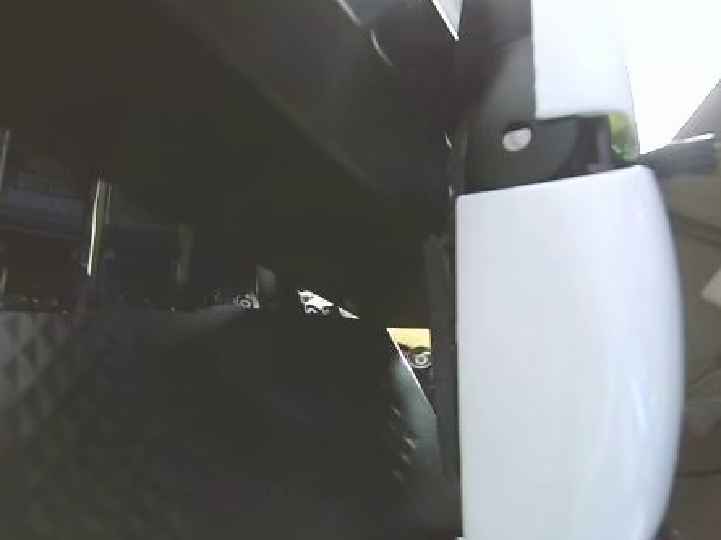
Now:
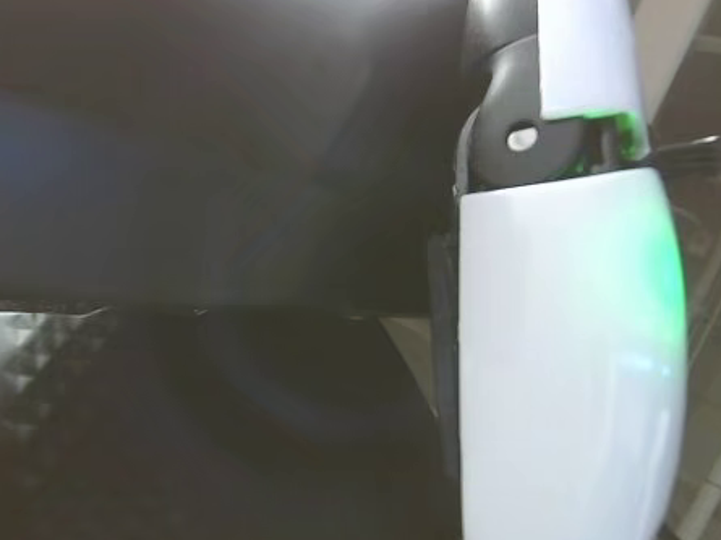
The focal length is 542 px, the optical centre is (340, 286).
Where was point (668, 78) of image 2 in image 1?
out of view
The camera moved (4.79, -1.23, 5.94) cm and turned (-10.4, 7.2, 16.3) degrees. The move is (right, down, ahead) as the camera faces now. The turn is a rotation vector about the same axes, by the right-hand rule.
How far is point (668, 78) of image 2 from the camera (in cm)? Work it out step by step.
In image 1: out of view, so can't triangulate
Depth: about 172.8 cm
